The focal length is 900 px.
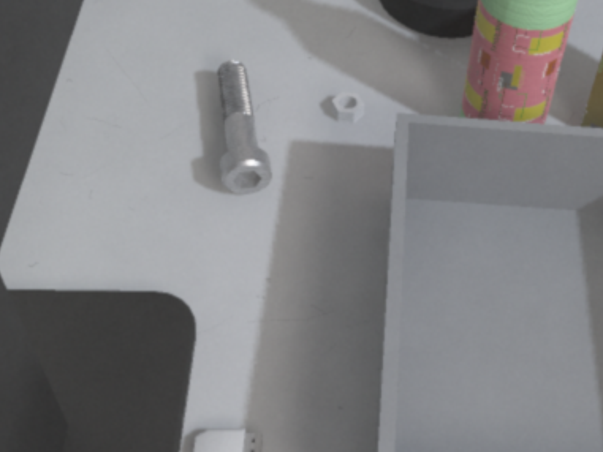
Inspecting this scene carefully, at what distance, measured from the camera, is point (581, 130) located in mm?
516

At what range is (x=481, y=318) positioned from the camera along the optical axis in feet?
1.699

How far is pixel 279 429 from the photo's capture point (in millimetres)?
484

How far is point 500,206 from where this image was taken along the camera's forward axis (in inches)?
22.44

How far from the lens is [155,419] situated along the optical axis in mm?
479

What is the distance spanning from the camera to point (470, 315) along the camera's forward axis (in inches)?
20.45

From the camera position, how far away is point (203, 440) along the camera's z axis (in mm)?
472
